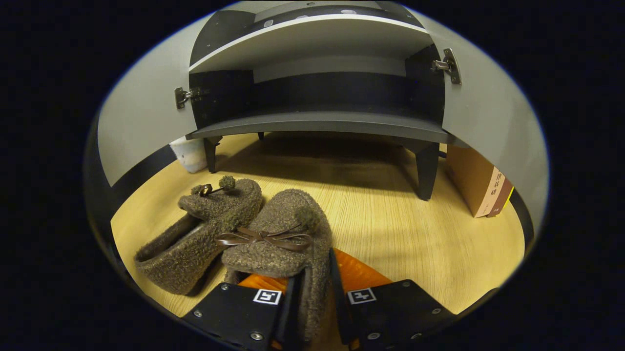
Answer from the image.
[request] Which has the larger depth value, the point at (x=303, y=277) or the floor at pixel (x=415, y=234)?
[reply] The floor at pixel (x=415, y=234)
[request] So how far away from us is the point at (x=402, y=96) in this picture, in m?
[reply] Approx. 0.33 m
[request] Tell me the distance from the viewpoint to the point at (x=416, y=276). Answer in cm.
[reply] Approx. 11 cm
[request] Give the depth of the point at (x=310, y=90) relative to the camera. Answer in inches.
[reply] Approx. 16 in
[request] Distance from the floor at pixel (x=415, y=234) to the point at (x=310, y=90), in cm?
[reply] Approx. 49 cm
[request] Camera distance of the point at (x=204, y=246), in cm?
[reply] Approx. 10 cm
